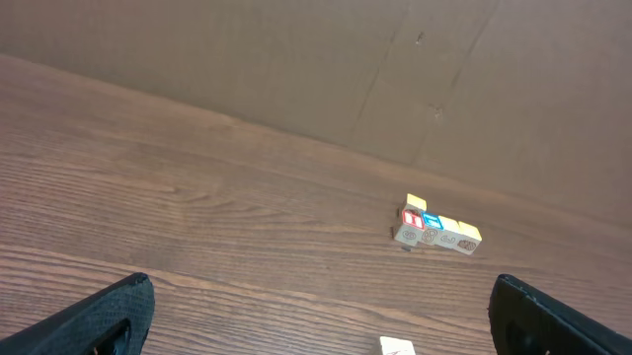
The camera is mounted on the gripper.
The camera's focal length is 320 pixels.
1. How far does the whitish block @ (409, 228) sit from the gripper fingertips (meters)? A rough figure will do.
0.35
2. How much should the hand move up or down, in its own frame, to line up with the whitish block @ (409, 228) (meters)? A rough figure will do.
0.17 down
